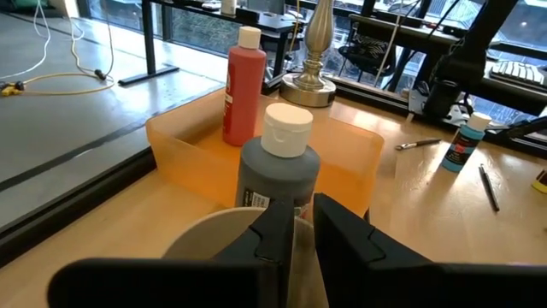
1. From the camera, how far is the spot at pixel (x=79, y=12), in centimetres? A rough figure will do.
402 centimetres, roughly.
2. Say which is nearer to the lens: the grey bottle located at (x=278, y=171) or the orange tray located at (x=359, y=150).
The grey bottle sits closer.
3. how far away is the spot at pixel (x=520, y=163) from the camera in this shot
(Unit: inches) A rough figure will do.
I'd say 21 inches.
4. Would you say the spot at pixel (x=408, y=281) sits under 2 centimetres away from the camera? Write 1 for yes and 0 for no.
0
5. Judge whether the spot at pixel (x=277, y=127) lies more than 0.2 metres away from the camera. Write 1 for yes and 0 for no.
0
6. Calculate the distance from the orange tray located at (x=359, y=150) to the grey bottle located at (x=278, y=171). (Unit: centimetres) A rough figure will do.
My estimate is 28 centimetres.
